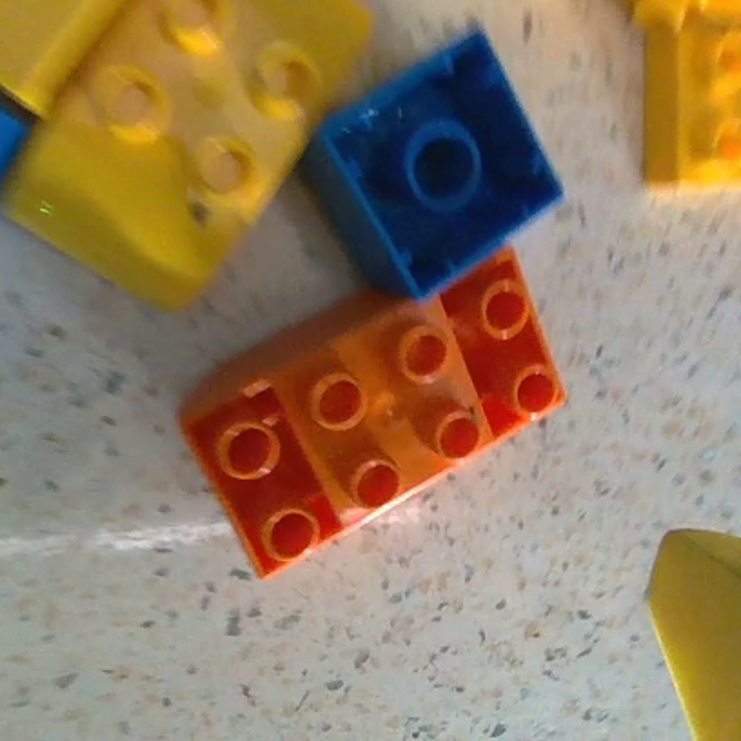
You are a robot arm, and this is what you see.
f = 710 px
If the arm slides the yellow lego near 180,124 to the right in the image, does that move it toward or away from the yellow brick near 725,122?
Answer:
toward
To move the yellow lego near 180,124 farther from the frame's centre, would a left or right pan of the camera help?
Answer:
right
Counting the blue brick near 431,169 and the yellow brick near 725,122, how many lie further left in the image than the yellow brick near 725,122: one or none?
Answer:
one
